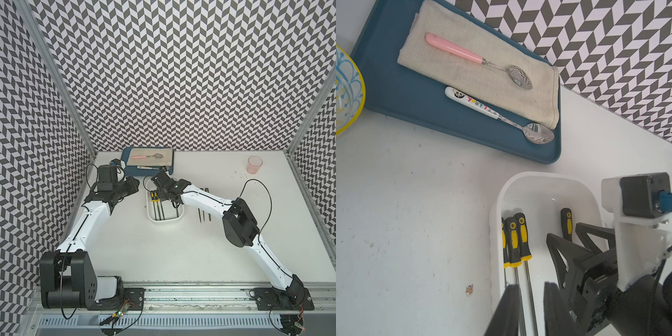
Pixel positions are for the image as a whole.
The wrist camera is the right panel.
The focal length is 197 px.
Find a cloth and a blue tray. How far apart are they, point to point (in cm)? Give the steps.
Cloth: at (468, 75), depth ≈ 33.1 cm
Blue tray: at (394, 89), depth ≈ 27.8 cm
Gap in the image plane ≈ 10.2 cm
Depth gap = 33.1 − 27.8 = 5.3 cm
Straight-line distance = √(gap in the image plane² + depth gap²) = √(10.2² + 5.3²) = 11.5 cm
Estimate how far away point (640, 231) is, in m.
0.16
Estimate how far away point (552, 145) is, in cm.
39.0
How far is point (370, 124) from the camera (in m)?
0.25
